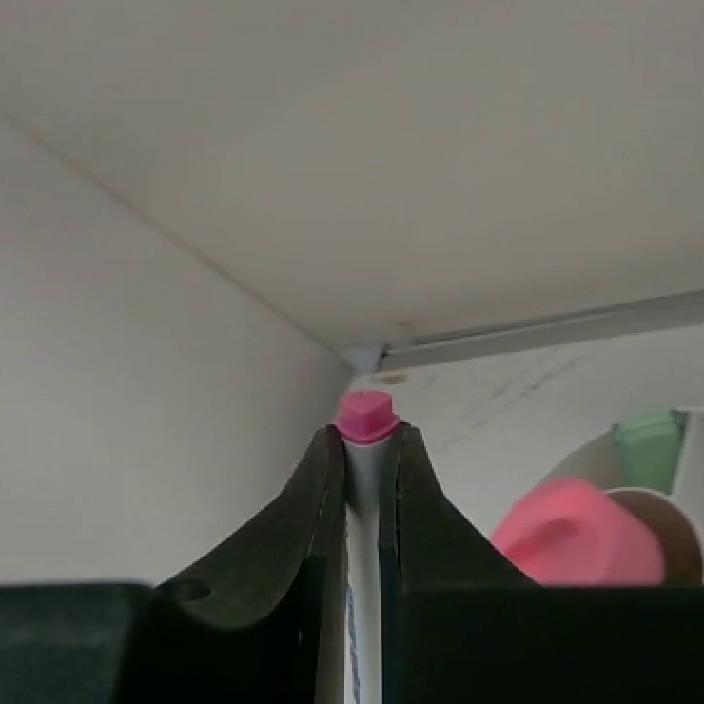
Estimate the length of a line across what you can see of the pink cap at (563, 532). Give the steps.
Actual size: about 4.5 cm
Opposite edges: (495, 532), (653, 532)
Size in the image = 653 - 495 = 158 px
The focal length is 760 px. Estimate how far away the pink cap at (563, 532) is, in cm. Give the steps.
Distance = focal length * actual size / size in the image = 760 * 4.5 / 158 = 21.6 cm
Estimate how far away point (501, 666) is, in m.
0.031
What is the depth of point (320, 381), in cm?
68.5
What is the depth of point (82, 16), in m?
0.418
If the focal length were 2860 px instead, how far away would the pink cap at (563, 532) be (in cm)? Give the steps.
Distance = focal length * actual size / size in the image = 2860 * 4.5 / 158 = 81.5 cm
